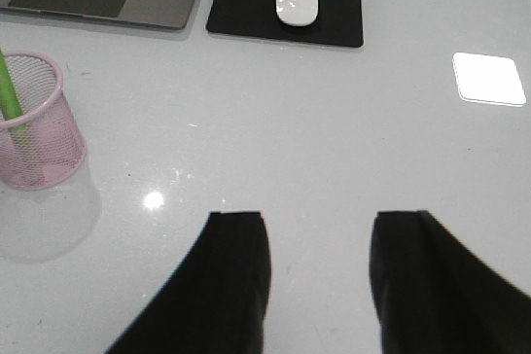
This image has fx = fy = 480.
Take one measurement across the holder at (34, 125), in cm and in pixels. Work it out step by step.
True size ≈ 12.3 cm
Opposite edges: (42, 56), (42, 189)
Size in pixels = 189 - 56 = 133 px
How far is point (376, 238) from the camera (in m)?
0.106
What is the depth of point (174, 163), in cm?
48.6
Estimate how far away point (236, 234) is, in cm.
10.2
